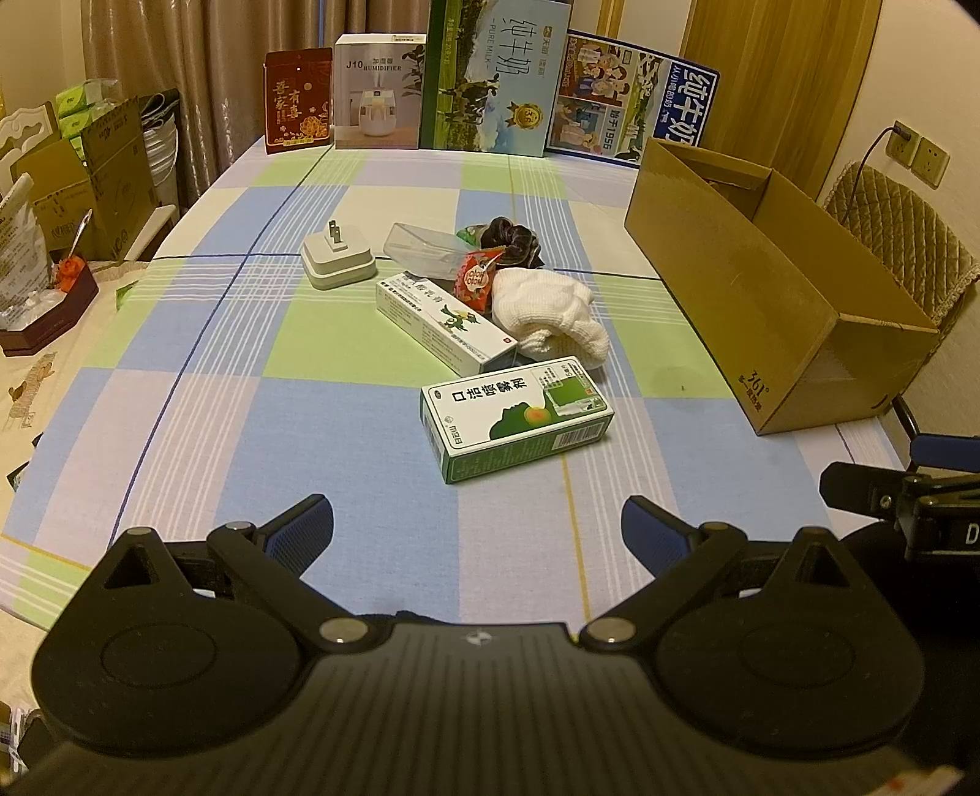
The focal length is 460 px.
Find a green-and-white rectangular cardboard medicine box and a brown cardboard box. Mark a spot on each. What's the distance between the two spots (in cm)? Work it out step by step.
Green-and-white rectangular cardboard medicine box: pixel (505, 418), depth ≈ 28.1 cm
Brown cardboard box: pixel (811, 332), depth ≈ 26.6 cm
Difference across the image ≈ 23.3 cm
Depth difference = 28.1 - 26.6 = 1.5 cm
Distance = √(difference across the image² + depth difference²) = √(23.3² + 1.5²) = 23.3 cm
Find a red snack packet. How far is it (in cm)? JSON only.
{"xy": [474, 280], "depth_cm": 37.0}
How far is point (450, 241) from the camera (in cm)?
45.9
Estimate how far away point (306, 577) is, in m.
0.227
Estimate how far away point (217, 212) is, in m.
0.486
